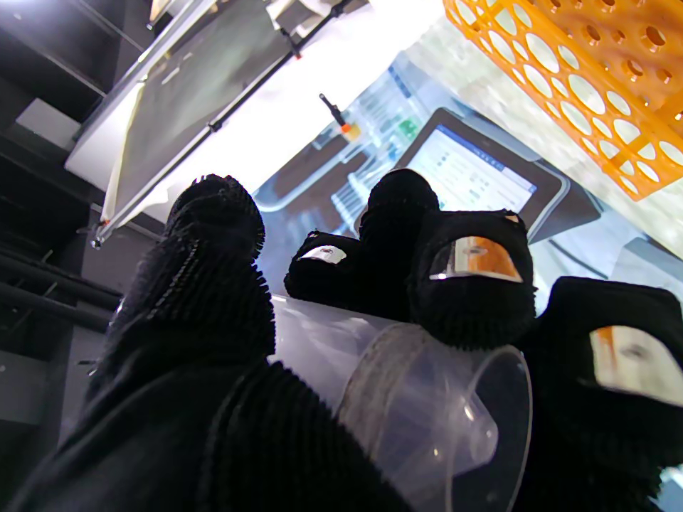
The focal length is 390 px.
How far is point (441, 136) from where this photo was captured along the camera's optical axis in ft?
2.989

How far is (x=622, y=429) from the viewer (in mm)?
65

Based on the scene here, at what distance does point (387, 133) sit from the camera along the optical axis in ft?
3.369

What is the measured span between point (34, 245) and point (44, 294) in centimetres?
73.4

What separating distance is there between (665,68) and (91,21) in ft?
16.734

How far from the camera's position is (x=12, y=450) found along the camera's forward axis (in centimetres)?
206.6

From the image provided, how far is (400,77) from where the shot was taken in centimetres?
104.7

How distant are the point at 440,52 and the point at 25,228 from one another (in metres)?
3.300

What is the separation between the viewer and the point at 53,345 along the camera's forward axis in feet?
7.639

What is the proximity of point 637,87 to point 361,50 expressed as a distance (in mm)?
1155

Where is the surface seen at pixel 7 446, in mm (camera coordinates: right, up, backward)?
(-1639, -942, -2031)

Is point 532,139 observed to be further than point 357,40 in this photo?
No

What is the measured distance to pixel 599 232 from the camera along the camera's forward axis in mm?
608

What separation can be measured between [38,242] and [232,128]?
233.1cm

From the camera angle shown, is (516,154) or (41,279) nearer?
(516,154)

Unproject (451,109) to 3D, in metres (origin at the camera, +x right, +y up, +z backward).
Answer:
(0.273, 0.360, -0.937)

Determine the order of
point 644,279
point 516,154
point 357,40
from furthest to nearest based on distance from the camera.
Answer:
point 357,40 > point 516,154 > point 644,279

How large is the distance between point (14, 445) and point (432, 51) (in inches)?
102.46

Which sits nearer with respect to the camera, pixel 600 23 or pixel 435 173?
pixel 600 23

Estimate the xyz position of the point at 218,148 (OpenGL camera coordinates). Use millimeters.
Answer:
(-469, 415, -1544)

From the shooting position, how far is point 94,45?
13.405ft

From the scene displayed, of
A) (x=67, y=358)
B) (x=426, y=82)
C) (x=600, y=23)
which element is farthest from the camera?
(x=67, y=358)

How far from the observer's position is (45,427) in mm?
2038
